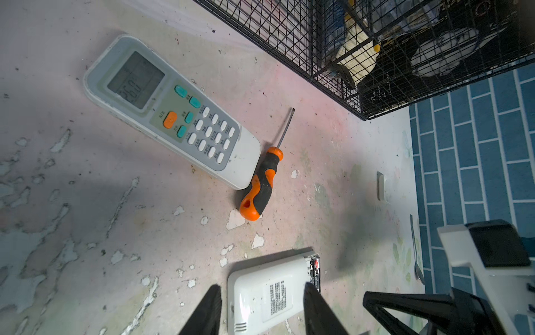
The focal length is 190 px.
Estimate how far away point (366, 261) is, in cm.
33.9
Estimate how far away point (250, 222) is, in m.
0.198
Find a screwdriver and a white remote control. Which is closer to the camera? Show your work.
Screwdriver: at (253, 204), depth: about 17.4 cm
White remote control: at (132, 83), depth: about 13.1 cm
Comparison: 13.1 < 17.4
Closer to the camera: white remote control
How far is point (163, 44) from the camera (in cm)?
16.3
